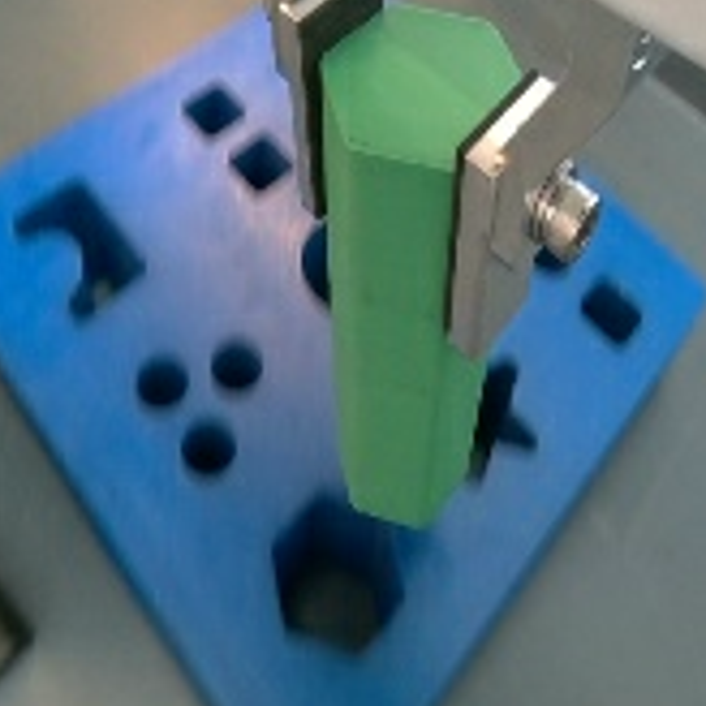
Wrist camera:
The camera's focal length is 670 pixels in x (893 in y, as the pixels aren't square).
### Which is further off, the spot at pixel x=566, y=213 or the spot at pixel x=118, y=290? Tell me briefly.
Farther: the spot at pixel x=118, y=290

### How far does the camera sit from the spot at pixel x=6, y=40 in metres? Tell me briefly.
Estimated at 0.376 m.

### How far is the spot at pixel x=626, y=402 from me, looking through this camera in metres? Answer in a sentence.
The spot at pixel x=626, y=402 sits about 0.247 m away.

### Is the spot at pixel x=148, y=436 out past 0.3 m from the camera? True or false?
false

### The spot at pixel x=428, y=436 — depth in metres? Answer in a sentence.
I'd estimate 0.158 m.

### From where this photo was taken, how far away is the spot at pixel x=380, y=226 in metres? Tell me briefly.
Looks like 0.126 m.

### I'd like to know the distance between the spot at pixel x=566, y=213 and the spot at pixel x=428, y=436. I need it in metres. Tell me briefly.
Estimated: 0.059 m.

